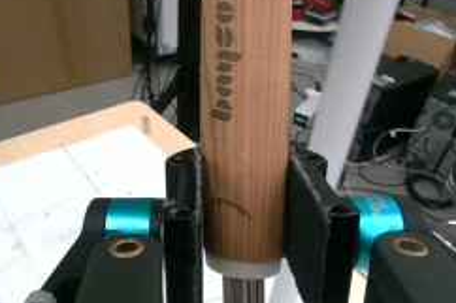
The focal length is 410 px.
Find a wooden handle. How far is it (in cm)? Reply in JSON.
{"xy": [245, 68], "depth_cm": 8.9}
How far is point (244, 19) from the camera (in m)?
0.086
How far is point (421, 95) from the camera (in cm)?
170.2
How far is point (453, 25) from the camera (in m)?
2.404
